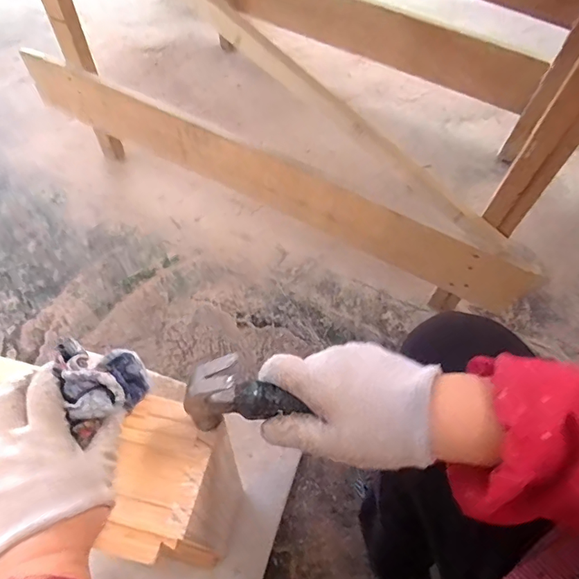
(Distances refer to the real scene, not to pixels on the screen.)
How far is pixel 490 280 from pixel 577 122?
30.4 cm

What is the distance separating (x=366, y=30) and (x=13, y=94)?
1.016 metres

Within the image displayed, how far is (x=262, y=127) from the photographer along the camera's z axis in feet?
4.114

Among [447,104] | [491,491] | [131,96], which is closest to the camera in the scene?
[491,491]

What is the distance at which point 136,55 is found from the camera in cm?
142.5

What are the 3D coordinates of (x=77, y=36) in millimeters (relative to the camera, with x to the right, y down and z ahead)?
(-424, -507, 903)

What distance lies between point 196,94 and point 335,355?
1.233 metres

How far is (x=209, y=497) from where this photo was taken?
0.751 meters

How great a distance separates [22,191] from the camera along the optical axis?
1.103 metres

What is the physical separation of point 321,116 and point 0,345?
759mm

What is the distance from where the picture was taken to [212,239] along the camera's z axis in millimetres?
1050

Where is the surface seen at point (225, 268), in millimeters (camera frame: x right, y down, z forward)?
(-143, -47, 1008)

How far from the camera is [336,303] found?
3.210 feet

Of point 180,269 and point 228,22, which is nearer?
point 228,22

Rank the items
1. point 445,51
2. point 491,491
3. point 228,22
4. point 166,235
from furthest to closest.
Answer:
point 445,51 → point 166,235 → point 228,22 → point 491,491

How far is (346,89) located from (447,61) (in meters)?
0.340

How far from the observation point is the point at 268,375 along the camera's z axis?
331mm

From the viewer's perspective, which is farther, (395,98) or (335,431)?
(395,98)

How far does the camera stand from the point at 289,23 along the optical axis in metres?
1.379

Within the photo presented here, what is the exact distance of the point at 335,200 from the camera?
831 millimetres

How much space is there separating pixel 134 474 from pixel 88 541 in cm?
5.9

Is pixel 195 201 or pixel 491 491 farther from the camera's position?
pixel 195 201

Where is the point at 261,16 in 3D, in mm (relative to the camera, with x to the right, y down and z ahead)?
(-86, -838, 1383)
